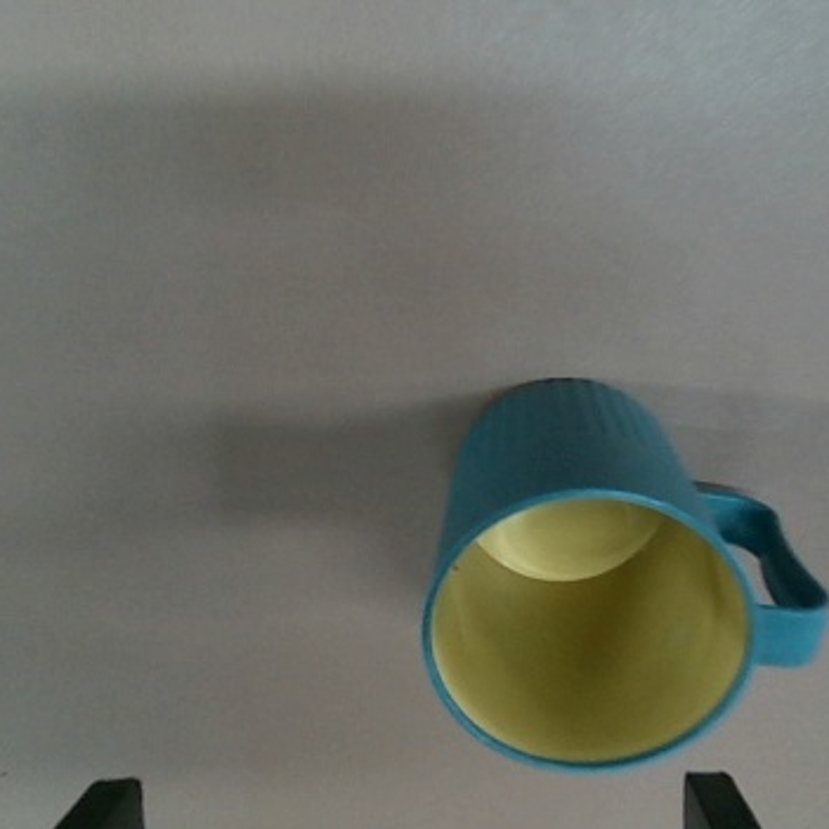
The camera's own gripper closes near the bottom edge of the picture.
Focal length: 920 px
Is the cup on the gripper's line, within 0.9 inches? no
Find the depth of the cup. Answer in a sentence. The cup has a depth from the camera of 11.6 inches.
